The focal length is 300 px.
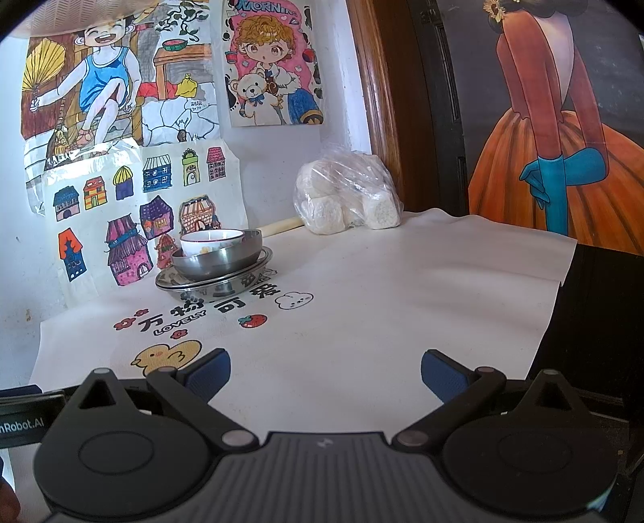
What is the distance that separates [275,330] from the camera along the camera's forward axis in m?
0.270

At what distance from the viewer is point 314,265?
42.2 centimetres

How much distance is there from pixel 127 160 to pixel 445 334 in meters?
0.517

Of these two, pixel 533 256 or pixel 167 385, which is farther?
pixel 533 256

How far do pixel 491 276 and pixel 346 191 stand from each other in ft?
1.075

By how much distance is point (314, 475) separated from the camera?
0.045m

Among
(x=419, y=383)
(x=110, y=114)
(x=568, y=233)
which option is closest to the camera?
(x=419, y=383)

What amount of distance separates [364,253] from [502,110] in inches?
24.02

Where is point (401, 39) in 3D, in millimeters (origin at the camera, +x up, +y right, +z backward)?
(674, 212, -615)

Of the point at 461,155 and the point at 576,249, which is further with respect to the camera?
the point at 461,155

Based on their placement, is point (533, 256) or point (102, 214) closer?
point (533, 256)

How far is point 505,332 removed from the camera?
211 millimetres

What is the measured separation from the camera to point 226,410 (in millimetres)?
179

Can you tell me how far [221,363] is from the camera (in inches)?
4.32

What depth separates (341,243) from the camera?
1.676 ft

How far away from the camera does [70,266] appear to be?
351mm

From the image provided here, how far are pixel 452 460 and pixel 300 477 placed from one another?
0.094 feet

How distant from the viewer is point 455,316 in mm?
248

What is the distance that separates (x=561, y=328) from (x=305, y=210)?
0.477 metres

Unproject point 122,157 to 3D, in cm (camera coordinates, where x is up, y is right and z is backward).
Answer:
(20.3, -33.7, -38.1)

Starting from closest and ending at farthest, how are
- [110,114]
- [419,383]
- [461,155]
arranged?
[419,383] → [110,114] → [461,155]

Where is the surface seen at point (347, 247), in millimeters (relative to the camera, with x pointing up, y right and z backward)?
(52, 35, -487)

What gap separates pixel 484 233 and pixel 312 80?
1.756ft
